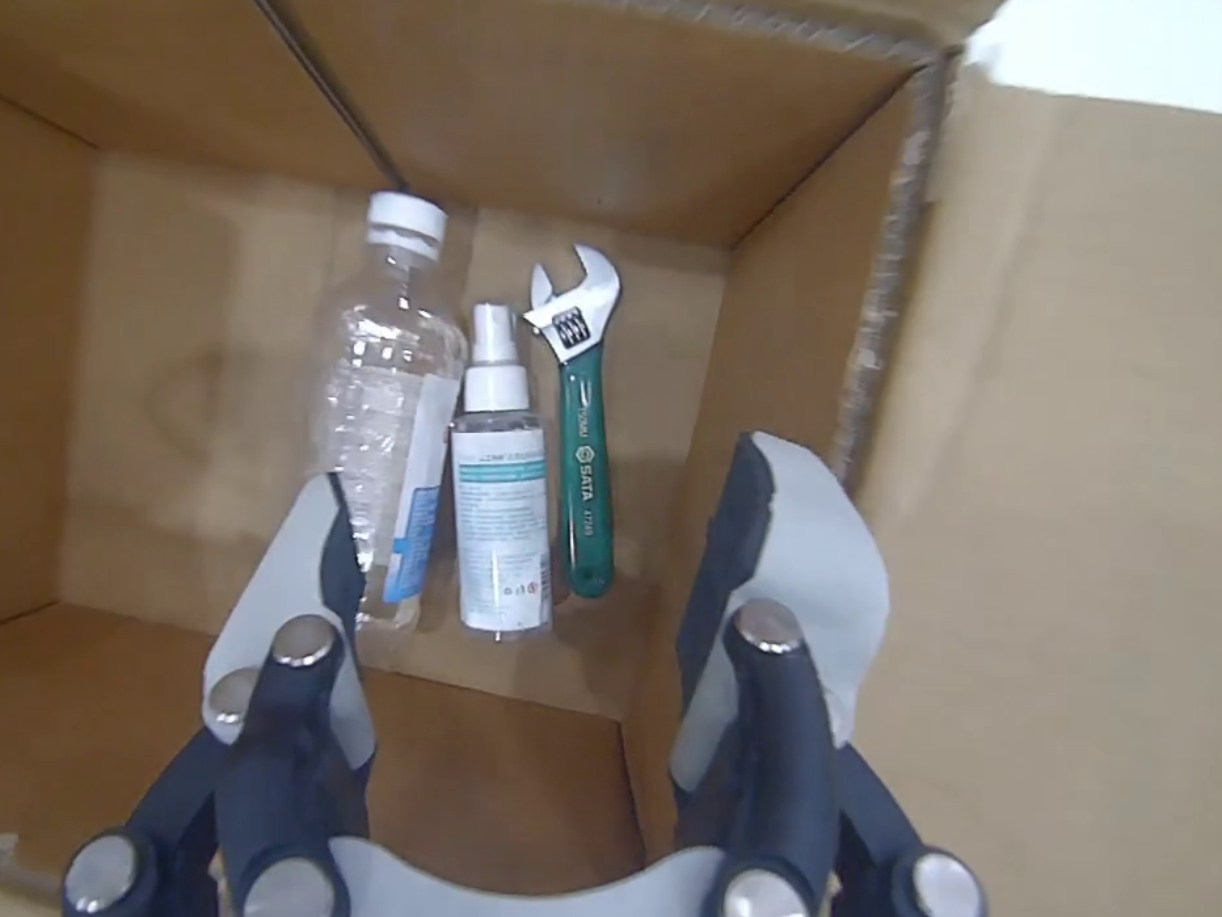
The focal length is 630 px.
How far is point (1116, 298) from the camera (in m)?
0.11
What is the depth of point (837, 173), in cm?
16.6
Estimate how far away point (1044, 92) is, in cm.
11.2
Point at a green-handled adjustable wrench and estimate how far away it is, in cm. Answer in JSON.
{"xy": [572, 320], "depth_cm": 27.8}
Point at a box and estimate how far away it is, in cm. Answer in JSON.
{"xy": [71, 100], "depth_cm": 22.6}
